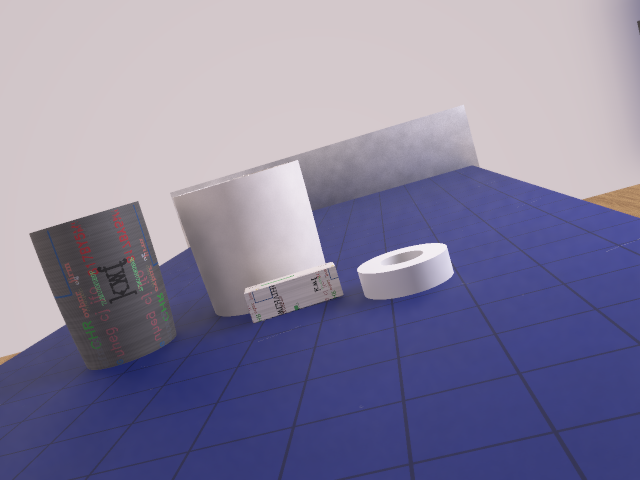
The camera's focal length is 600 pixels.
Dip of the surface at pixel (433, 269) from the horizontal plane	90 degrees
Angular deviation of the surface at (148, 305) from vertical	4 degrees
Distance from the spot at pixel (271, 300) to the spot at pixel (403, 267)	10.6 centimeters
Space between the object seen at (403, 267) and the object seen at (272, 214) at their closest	6.0 centimeters
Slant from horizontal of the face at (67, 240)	90 degrees
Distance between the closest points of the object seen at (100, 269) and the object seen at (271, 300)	6.6 centimeters
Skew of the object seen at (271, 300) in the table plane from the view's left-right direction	5 degrees
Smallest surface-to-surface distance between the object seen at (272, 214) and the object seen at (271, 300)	1.6 centimeters
